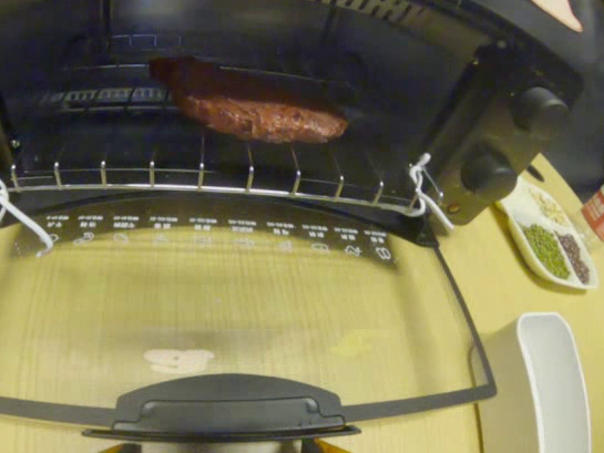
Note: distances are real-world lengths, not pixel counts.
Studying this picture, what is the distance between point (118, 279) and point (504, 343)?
0.238m

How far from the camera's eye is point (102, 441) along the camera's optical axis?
4.50 inches

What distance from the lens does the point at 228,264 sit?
205 mm

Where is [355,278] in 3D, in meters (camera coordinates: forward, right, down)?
(0.226, 0.035, 0.037)

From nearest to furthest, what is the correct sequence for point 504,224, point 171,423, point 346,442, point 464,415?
point 171,423 < point 346,442 < point 464,415 < point 504,224

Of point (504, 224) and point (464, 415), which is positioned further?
point (504, 224)

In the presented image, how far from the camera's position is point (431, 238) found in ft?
0.851

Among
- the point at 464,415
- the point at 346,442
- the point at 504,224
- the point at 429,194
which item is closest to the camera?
the point at 346,442

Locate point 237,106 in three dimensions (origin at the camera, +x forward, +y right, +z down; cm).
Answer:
(19.1, -3.2, -7.9)

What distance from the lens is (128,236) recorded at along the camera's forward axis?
0.199 metres

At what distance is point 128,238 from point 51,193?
0.062 metres

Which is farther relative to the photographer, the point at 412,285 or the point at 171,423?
the point at 412,285

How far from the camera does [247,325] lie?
0.596ft

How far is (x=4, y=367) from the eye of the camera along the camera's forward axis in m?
0.119

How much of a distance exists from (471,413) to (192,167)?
0.823ft

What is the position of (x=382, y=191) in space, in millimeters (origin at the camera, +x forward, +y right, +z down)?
(231, 54, -28)

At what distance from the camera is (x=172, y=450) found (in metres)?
0.123

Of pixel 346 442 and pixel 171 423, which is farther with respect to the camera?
pixel 346 442

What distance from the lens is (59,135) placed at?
0.562ft

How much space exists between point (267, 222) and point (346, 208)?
54mm

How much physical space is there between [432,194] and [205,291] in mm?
165

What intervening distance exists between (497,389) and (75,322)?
0.839 feet

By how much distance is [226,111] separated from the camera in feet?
0.617
